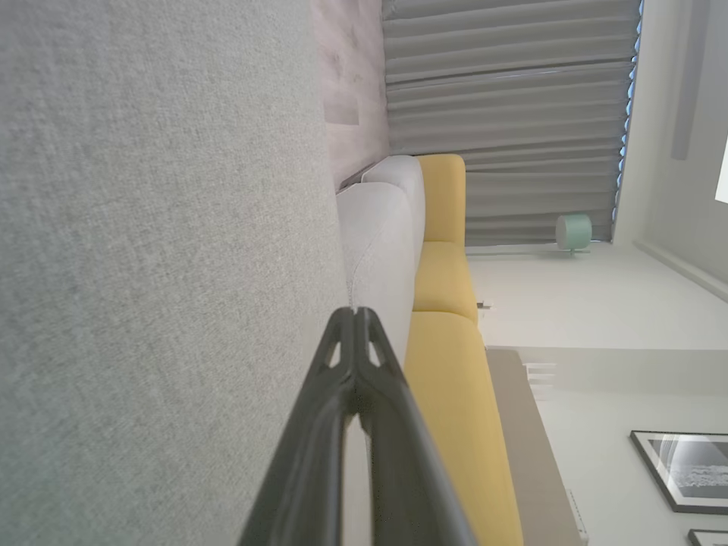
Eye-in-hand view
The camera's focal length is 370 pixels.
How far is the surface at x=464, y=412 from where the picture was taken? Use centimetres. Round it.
roughly 111 cm

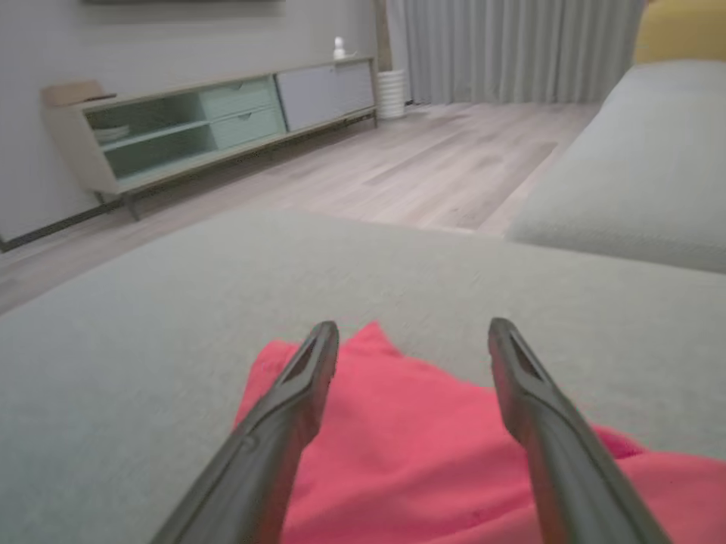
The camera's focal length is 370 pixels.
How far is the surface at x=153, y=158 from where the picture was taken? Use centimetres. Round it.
roughly 199 cm

